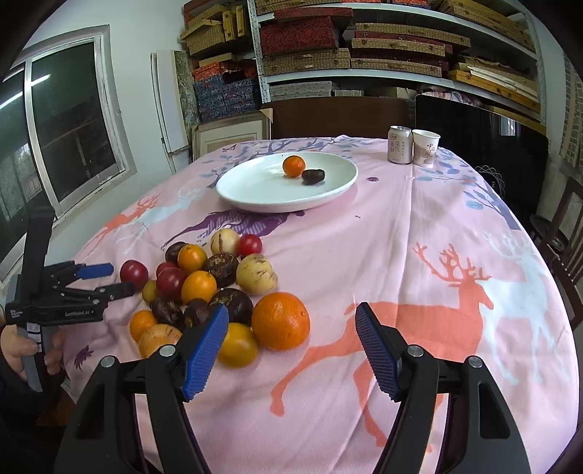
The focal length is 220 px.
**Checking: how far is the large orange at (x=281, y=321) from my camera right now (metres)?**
0.156 metres

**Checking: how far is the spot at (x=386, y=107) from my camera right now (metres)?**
0.988 metres

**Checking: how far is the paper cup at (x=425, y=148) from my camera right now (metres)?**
0.420 metres

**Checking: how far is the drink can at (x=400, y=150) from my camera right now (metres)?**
0.456 metres

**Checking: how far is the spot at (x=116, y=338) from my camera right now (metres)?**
0.170 metres

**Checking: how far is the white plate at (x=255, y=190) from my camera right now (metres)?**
0.408 metres

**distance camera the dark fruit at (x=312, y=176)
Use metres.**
0.383 metres

